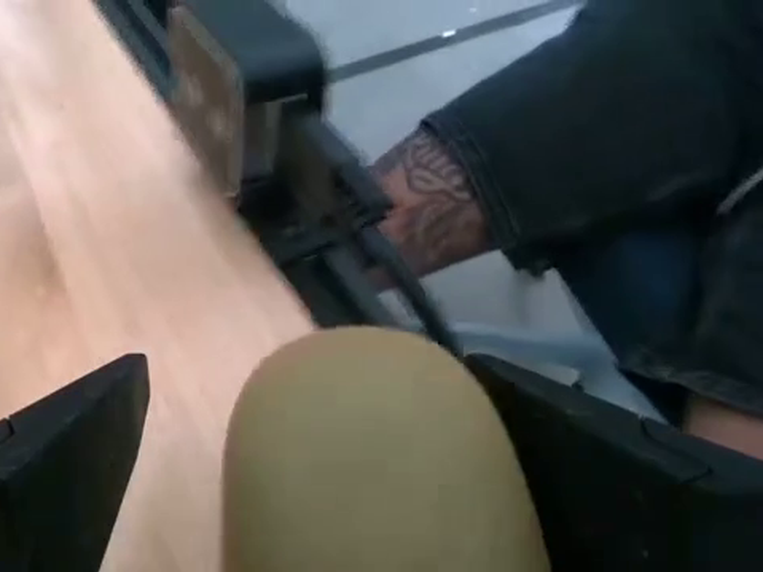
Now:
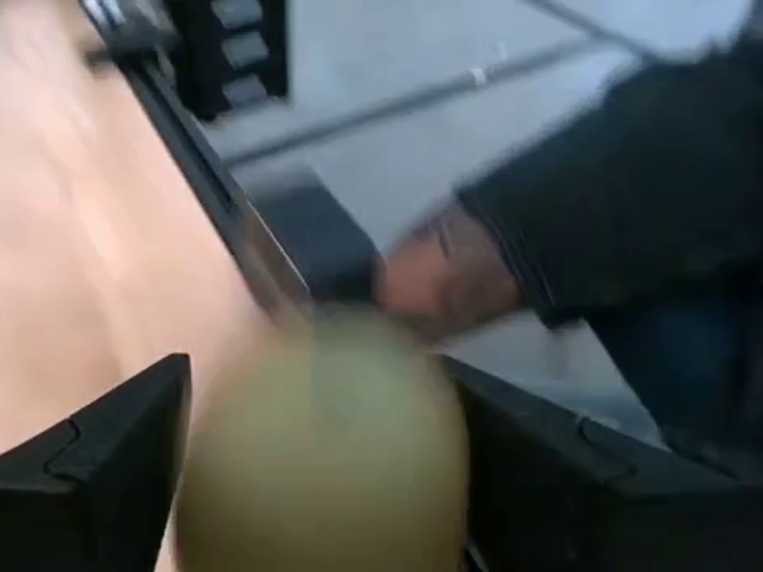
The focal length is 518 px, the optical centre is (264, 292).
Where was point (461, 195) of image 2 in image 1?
[425, 123]
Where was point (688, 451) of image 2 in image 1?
[644, 372]
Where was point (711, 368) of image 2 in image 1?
[667, 294]
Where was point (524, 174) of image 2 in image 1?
[491, 101]
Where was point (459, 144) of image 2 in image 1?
[429, 97]
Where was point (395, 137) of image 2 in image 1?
[365, 90]
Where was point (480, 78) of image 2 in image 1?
[451, 31]
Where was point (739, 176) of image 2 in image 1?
[702, 99]
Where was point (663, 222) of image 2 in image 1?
[627, 148]
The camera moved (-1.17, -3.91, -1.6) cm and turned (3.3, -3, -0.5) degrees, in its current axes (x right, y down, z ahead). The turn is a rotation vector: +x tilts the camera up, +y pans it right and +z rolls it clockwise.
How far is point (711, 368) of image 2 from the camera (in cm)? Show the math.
In image 1: (667, 294)
Lens distortion: small
With the camera's turn undone = (667, 294) rotated by (-3.3, 3, 0.5) degrees = (713, 328)
Shift in y = 328 − 368 = -40 px
Pixels from centre = 328 − 292 = 36 px
Depth = (focal length × move down − pixels from centre × move ahead) / shift = (518 × (-3.91) − 36 × (-1.6)) / (-40) = (-2025.38 − (-57.6)) / (-40) = -1967.78 / (-40) = 49.2 cm
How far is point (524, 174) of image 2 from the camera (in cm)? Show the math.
In image 1: (491, 101)
Lens distortion: small
With the camera's turn undone = (491, 101) rotated by (-3.3, 3, 0.5) degrees = (521, 132)
Shift in y = 132 − 174 = -42 px
Pixels from centre = 132 − 292 = -160 px
Depth = (focal length × move down − pixels from centre × move ahead) / shift = (518 × (-3.91) − (-160) × (-1.6)) / (-42) = (-2025.38 − 256) / (-42) = -2281.38 / (-42) = 54.3 cm
